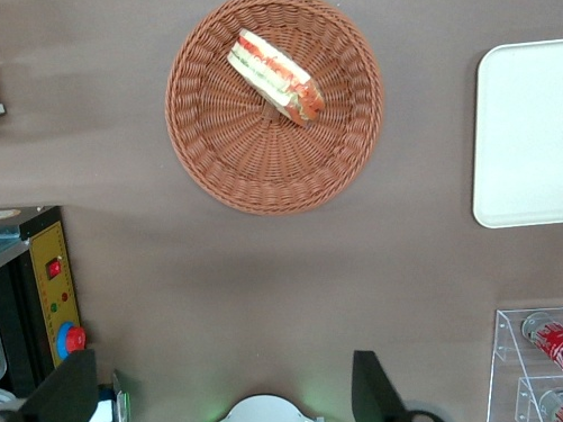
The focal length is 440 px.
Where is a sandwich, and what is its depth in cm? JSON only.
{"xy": [278, 77], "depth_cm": 51.9}
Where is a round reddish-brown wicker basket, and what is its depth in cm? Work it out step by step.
Pixel: (235, 155)
Opposite edges: (165, 102), (382, 102)
Apparent span = 382 − 165 = 217 px
True span ≈ 29.0 cm
Distance from the camera = focal length × true span ÷ apparent span = 440 × 29.0 ÷ 217 = 58.8 cm
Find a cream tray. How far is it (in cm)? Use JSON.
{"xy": [550, 132], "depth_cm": 63.6}
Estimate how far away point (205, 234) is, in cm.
69.6
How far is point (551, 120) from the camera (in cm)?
63.1
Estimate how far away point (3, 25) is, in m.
0.62
